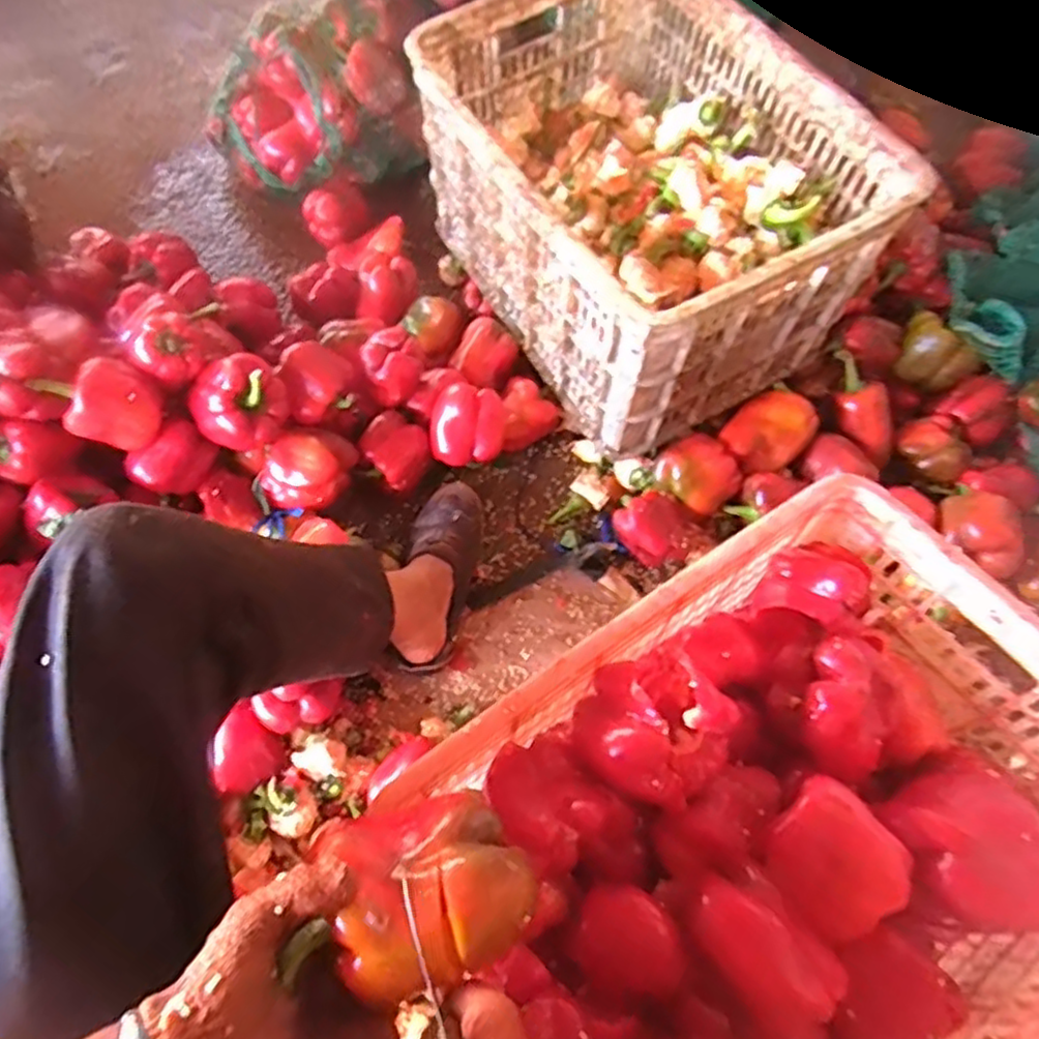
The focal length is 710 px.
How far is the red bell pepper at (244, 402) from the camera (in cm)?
81.1
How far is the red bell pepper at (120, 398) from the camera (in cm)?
76.7
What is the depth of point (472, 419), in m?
0.884
